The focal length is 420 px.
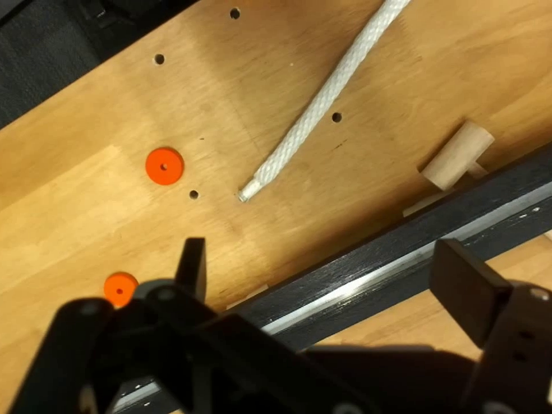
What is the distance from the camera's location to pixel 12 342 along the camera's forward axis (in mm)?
473

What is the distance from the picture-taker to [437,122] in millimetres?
406

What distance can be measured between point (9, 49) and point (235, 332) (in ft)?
4.496

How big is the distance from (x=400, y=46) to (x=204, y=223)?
249mm

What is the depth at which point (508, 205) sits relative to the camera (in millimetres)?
379

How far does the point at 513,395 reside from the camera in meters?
0.075

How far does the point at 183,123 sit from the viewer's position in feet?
1.325

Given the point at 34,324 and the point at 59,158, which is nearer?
the point at 59,158

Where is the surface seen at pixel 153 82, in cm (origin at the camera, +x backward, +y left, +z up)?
(-39.3, 11.6, 11.8)

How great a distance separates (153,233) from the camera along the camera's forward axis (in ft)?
1.430

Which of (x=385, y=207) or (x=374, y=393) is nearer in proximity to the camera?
(x=374, y=393)

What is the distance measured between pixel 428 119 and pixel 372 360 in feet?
1.157

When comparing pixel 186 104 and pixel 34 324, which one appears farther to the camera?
pixel 34 324

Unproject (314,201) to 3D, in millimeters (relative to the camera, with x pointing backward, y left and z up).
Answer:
(-426, -38, 5)

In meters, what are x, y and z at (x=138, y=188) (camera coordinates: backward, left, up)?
(-0.422, 0.141, 0.019)

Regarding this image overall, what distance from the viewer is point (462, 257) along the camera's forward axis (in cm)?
14.5

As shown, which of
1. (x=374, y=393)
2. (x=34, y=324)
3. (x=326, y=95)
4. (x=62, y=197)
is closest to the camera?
(x=374, y=393)

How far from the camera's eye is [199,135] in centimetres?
40.7

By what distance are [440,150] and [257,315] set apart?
0.233 meters

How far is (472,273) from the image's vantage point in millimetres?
138

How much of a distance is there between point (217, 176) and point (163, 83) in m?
0.103

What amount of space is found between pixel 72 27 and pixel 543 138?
1158 millimetres

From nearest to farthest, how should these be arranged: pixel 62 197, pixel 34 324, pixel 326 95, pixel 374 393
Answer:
1. pixel 374 393
2. pixel 326 95
3. pixel 62 197
4. pixel 34 324
